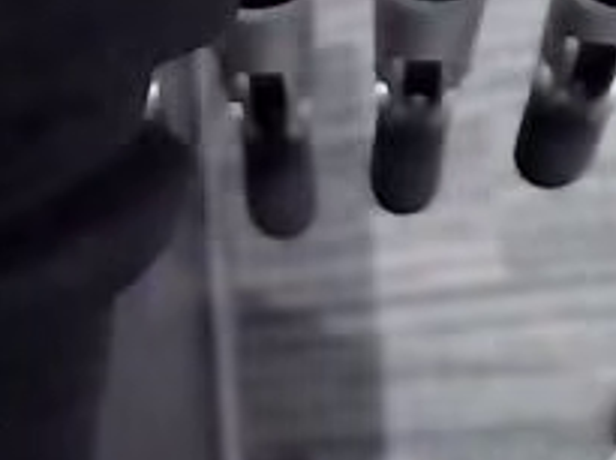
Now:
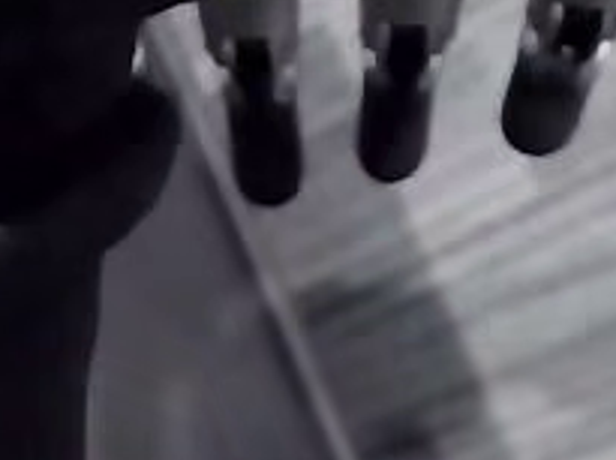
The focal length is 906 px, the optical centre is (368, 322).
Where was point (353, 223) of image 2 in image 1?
[321, 244]
